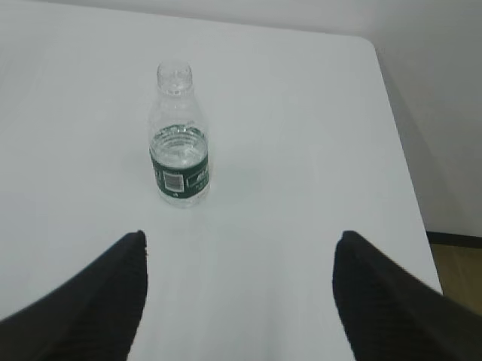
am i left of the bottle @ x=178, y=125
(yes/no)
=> no
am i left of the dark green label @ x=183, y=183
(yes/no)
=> no
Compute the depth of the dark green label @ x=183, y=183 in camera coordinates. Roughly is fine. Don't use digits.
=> three hundred eighty-four millimetres
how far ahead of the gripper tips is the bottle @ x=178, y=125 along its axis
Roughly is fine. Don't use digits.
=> two hundred twenty-nine millimetres
